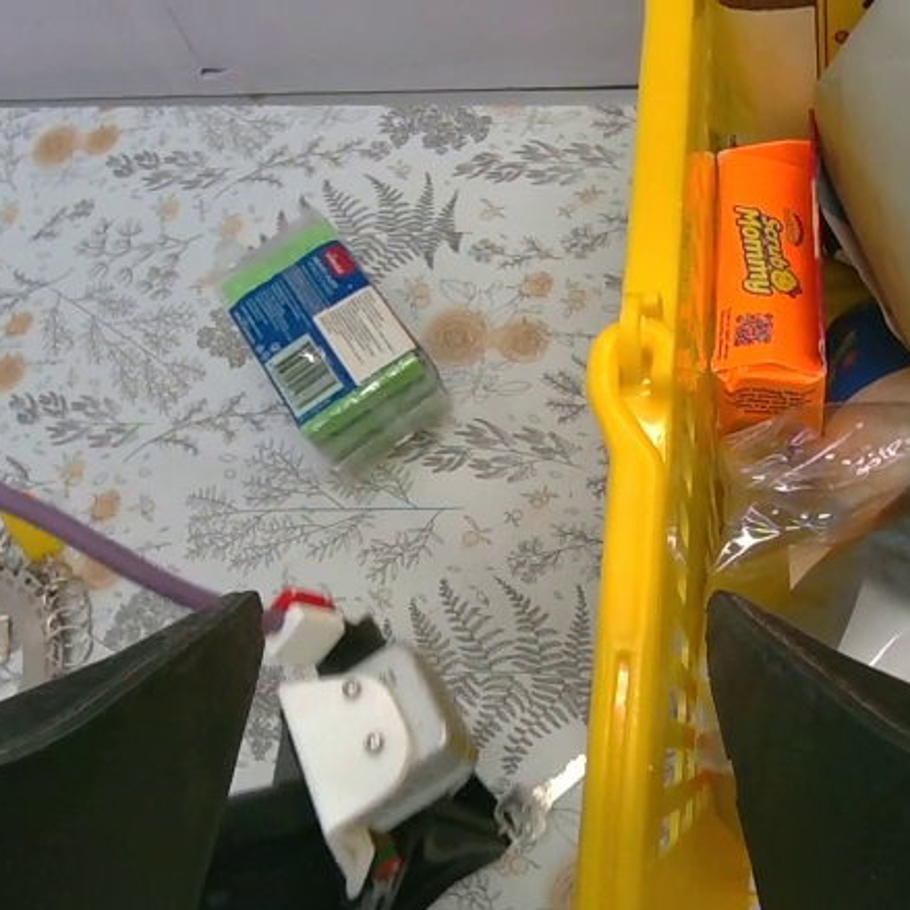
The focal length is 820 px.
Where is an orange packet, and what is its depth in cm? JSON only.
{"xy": [770, 372], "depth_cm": 28.5}
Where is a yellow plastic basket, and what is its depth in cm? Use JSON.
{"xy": [664, 896], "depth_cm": 17.1}
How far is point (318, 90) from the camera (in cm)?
60.1
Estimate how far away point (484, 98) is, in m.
0.554
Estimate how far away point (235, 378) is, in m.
0.512
